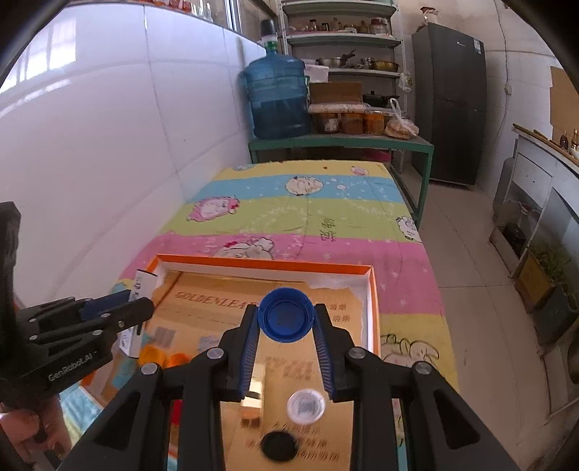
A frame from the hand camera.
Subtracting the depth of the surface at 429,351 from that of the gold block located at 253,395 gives -2.3 cm.
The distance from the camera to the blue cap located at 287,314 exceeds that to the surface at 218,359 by 5.0 cm.
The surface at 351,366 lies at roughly 7.1 cm from the camera.
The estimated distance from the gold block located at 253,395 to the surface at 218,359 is 11.1 cm.
